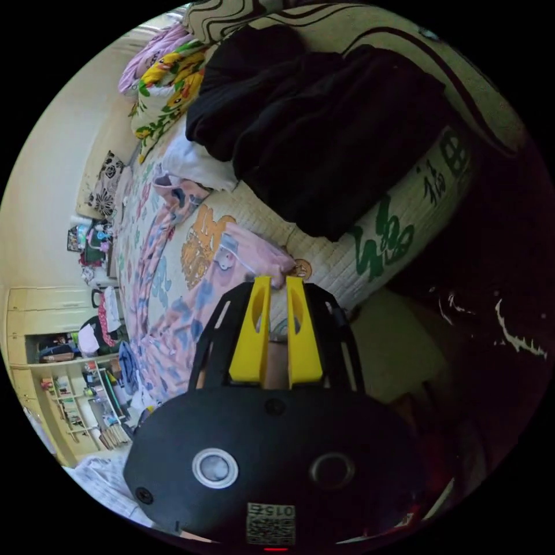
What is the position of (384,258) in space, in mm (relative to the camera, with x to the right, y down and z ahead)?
(119, -26, 157)

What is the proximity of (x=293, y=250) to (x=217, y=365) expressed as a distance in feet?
0.469

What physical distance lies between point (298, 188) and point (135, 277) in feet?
2.262

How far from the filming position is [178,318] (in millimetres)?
282

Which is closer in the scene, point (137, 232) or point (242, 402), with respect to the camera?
point (242, 402)

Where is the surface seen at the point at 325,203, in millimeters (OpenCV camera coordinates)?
(37, -61, 116)

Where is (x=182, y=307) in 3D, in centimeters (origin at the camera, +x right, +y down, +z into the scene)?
(-17.6, 4.8, 26.7)

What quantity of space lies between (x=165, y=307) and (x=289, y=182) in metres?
0.383

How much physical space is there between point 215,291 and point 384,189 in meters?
0.236

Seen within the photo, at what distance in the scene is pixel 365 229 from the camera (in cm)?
14.5

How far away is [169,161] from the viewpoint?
0.570 ft

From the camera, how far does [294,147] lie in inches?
3.57

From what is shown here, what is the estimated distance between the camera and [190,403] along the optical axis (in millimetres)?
42

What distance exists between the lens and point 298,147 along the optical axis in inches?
3.61

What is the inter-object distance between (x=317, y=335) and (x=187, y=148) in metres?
0.288

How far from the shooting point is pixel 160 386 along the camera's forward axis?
1.392 feet

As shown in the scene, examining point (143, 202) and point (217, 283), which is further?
point (143, 202)

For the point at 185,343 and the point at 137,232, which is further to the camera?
the point at 137,232

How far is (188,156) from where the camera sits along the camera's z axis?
17.3 centimetres

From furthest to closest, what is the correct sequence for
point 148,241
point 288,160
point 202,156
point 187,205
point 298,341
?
point 148,241, point 187,205, point 202,156, point 288,160, point 298,341

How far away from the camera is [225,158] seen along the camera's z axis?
140 mm

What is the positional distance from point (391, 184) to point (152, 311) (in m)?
0.568

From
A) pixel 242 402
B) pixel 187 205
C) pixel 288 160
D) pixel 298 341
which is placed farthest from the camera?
pixel 187 205
